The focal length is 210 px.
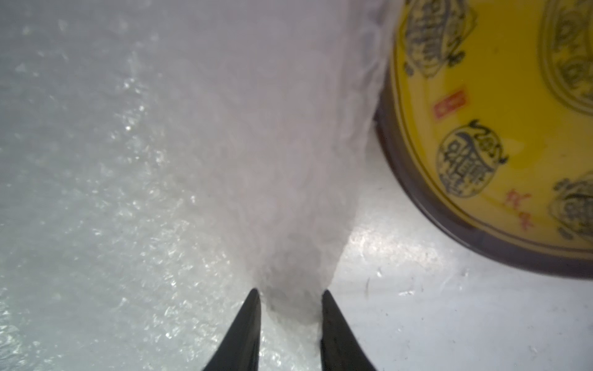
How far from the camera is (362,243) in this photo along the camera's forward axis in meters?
0.098

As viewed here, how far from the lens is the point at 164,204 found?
106mm

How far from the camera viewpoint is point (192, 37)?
0.075 meters

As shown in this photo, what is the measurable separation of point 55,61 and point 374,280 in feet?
0.551

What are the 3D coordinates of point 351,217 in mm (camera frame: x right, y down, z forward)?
(26, 15, 94)

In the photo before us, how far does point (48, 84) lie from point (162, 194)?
0.204 ft

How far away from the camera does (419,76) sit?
66 millimetres

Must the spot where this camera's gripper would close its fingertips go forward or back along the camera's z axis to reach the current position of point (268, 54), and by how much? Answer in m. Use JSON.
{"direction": "back", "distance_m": 0.021}

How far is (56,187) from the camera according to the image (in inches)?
4.37

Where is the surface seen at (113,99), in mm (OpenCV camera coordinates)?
(-76, -33, 87)

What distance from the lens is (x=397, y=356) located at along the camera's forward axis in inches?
4.93

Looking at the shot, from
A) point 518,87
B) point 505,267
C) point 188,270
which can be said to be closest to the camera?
point 518,87

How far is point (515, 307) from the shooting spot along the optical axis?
99 mm

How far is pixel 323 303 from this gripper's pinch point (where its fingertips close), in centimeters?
1.7

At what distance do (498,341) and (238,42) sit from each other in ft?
0.593

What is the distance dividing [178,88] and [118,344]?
176 millimetres

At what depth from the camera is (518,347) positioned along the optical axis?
0.353ft

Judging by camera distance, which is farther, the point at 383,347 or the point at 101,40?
the point at 383,347

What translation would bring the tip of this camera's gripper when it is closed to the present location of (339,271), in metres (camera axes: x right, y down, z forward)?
(0.023, -0.008, 0.011)

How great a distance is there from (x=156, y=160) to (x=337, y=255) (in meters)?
0.096

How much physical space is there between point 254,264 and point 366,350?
3.47 inches

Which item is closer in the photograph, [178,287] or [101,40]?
[101,40]

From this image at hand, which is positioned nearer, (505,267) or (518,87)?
(518,87)

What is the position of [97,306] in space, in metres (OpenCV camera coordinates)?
(-0.130, 0.076, 0.137)

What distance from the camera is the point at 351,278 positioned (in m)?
0.106

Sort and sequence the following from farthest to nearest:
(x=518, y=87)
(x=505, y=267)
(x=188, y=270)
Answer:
(x=188, y=270) > (x=505, y=267) > (x=518, y=87)

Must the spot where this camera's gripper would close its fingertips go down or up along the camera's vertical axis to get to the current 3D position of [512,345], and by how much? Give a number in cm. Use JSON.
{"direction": "down", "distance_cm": 2.9}
